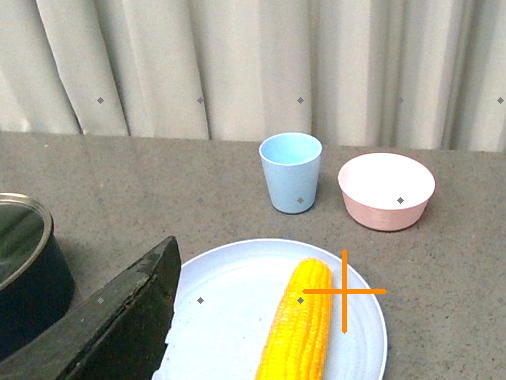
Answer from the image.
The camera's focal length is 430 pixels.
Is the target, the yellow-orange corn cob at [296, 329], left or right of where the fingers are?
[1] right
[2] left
2

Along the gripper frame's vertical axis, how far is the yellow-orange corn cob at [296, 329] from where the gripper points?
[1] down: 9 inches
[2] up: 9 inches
1

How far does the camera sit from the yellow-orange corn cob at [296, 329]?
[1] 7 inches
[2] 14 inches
2

